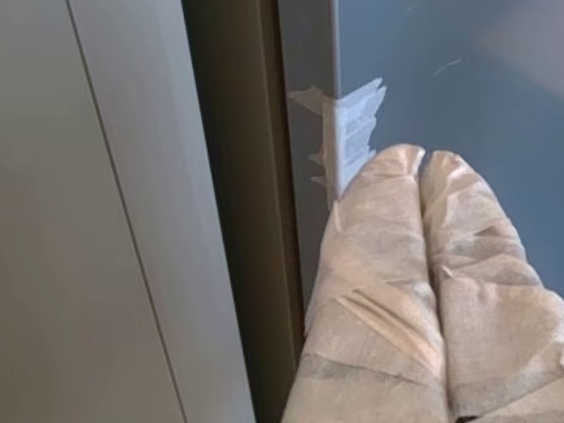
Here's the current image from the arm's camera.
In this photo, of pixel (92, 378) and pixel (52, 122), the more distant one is pixel (92, 378).
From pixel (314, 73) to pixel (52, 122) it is 144 mm.
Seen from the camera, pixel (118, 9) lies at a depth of 440 mm.
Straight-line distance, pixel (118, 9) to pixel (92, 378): 251 mm.
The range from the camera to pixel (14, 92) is 419 mm.
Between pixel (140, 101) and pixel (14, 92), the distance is 79 mm.
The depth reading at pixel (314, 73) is 477 mm.
